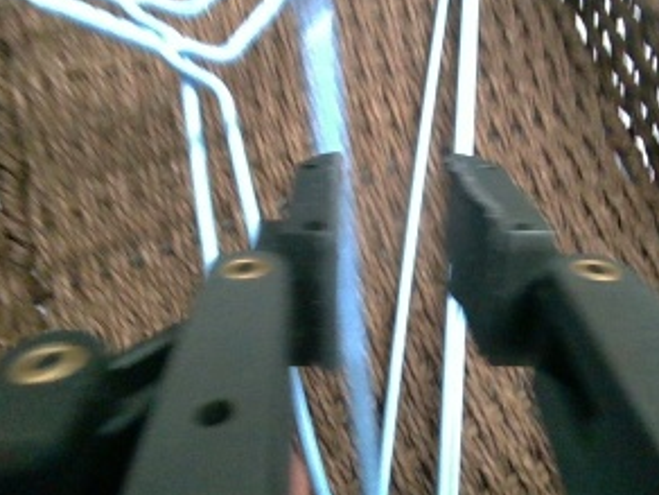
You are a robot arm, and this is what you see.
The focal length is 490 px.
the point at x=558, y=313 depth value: 72 mm
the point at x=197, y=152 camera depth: 188 mm
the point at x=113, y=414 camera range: 66 mm
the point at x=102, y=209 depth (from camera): 179 mm
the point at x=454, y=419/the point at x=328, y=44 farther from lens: The point at x=328, y=44
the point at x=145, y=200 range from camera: 181 mm
